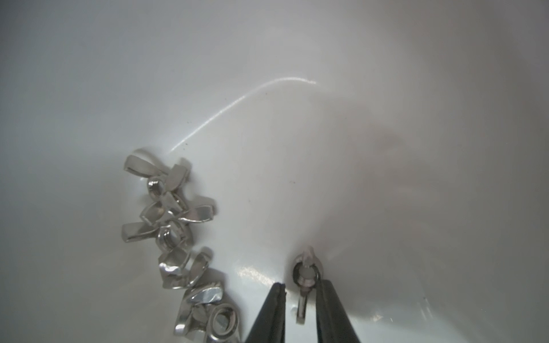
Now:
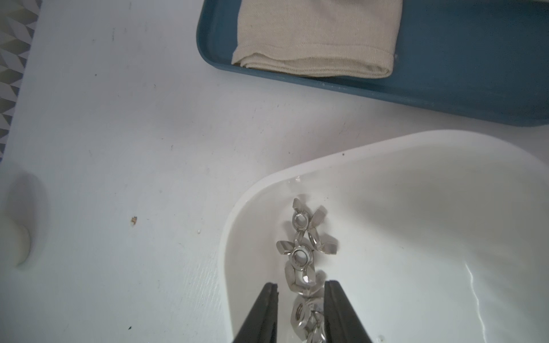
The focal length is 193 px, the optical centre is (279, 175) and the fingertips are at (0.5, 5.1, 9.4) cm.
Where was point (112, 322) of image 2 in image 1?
out of view
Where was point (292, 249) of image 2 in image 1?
[153, 230]
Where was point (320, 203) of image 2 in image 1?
[178, 155]
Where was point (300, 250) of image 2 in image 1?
[170, 228]
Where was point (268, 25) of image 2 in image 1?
out of view
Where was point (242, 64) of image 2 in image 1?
out of view
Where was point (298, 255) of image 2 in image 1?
[172, 236]
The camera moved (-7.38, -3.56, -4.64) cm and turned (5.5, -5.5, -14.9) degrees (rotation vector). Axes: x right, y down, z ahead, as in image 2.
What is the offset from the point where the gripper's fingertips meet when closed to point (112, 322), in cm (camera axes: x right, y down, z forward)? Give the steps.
Same point in image 1: out of view, so can't triangulate
Depth by eye ≈ 22.6 cm
Right of the camera ≈ -19.8 cm
Down from the camera ≈ 16.0 cm
Offset = (right, down, depth) − fingertips = (-19.8, 16.0, 22.6) − (0.5, 5.1, 9.4) = (-20.3, 10.9, 13.2) cm
Is that point where the fingertips would close? no
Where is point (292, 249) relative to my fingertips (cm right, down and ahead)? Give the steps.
Same point in image 1: (153, 230)
Lens distortion: small
With the camera's turn undone = (153, 230) rotated by (-5.5, 5.5, 14.9) degrees = (164, 215)
Shift in x = 164 − 292 = -128 px
Pixels from centre = 164 − 279 = -115 px
Depth = (focal length × move right − pixels from centre × move ahead) / shift = (193 × (-7.38) − (-115) × (-4.64)) / (-128) = (-1424.34 − 533.6) / (-128) = -1957.94 / (-128) = 15.3 cm
Right of the camera ≈ 1.0 cm
Down from the camera ≈ 5.4 cm
Offset = (right, down, depth) − fingertips = (1.0, 5.4, 15.3) − (0.5, 5.1, 9.4) = (0.5, 0.3, 5.9) cm
Is that point where the fingertips would close? no
